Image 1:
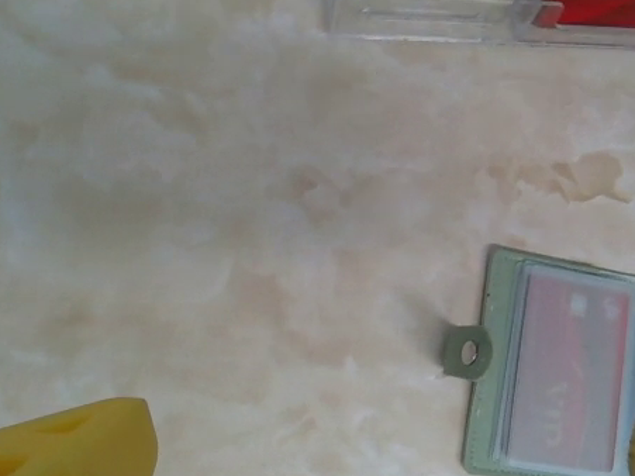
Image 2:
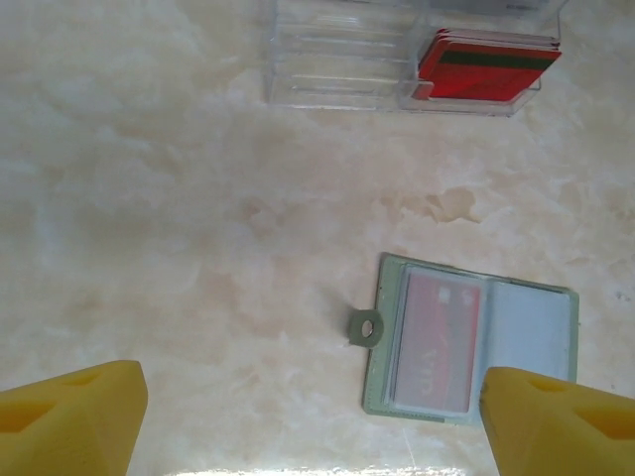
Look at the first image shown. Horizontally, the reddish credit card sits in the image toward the right.
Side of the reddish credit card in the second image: right.
